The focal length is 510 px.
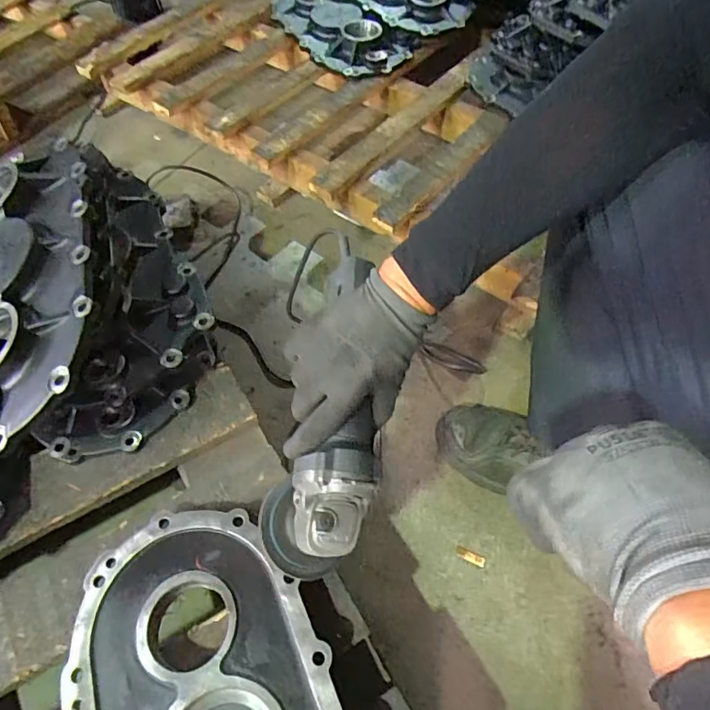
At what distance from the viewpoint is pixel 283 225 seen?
0.940 metres

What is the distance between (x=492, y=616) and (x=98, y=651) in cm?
43.1

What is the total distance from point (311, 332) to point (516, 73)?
803mm

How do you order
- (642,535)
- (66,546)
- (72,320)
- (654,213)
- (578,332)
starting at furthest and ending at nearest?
(66,546)
(578,332)
(72,320)
(654,213)
(642,535)

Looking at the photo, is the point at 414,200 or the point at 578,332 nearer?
the point at 578,332

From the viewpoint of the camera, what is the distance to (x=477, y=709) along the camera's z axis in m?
0.562

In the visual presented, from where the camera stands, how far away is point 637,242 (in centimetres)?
42.1

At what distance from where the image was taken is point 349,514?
0.433m

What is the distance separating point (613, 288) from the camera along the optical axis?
45.5 centimetres

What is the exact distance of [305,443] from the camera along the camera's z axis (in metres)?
0.433

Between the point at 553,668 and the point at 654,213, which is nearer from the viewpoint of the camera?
the point at 654,213

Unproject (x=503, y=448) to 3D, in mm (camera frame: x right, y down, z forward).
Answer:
(184, 118, 651)

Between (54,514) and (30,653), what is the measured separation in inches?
4.96

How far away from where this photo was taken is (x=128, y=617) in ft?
1.468

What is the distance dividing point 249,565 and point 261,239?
60.7cm

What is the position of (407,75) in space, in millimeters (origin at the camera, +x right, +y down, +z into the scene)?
(106, -578, 1053)

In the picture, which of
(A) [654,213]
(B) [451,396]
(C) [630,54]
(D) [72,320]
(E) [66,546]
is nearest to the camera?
(C) [630,54]

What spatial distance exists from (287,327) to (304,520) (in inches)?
17.02

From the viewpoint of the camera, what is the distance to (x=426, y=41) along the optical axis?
103.5 centimetres

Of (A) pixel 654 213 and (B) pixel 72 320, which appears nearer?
(A) pixel 654 213

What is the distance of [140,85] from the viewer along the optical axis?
982 millimetres

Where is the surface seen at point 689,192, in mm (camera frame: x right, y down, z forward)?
(238, -117, 379)

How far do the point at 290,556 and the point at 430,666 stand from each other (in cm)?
25.7
